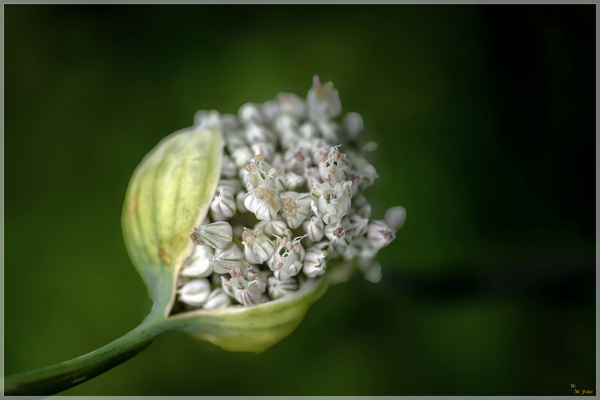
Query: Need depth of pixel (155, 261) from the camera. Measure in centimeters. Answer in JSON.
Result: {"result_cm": 8.6}
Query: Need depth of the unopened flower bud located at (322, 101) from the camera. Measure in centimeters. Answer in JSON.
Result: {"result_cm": 10.0}
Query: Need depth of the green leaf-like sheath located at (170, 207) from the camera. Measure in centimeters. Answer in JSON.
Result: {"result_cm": 8.5}
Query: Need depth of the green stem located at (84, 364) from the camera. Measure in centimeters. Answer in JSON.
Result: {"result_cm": 7.0}
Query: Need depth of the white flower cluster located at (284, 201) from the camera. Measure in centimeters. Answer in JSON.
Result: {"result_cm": 8.1}
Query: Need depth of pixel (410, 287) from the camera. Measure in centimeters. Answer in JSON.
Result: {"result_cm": 10.9}
